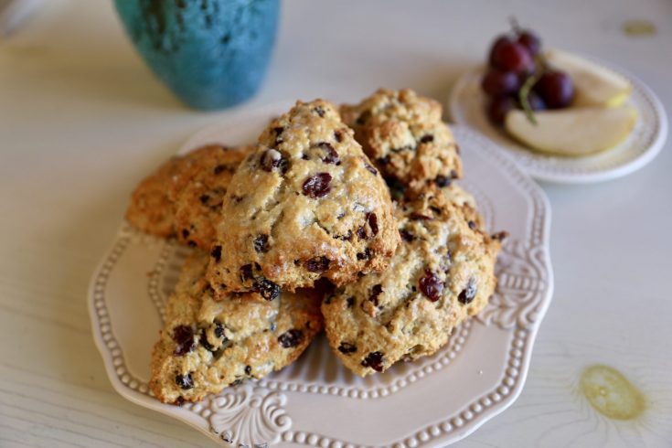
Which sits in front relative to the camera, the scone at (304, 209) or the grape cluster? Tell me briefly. Going with the scone.
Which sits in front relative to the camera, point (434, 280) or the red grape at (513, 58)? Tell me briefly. Going with point (434, 280).
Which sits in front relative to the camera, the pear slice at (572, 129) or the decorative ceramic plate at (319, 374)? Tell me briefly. Going with the decorative ceramic plate.
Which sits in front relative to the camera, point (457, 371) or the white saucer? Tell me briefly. Going with point (457, 371).
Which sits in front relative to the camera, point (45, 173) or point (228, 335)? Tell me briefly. Going with point (228, 335).
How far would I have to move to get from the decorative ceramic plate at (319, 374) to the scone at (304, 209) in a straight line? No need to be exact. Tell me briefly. About 3 inches apart.
